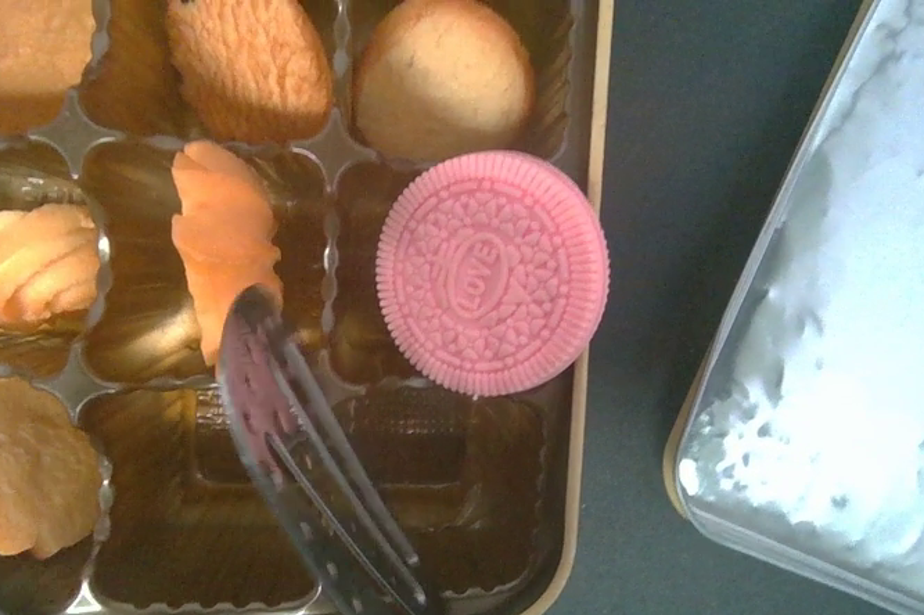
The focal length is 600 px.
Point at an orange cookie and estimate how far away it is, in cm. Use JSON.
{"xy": [248, 47], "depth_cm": 11.5}
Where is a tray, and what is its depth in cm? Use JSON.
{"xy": [183, 581], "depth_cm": 11.7}
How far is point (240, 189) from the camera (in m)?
0.102
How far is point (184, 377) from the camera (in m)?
0.114
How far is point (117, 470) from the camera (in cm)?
11.7
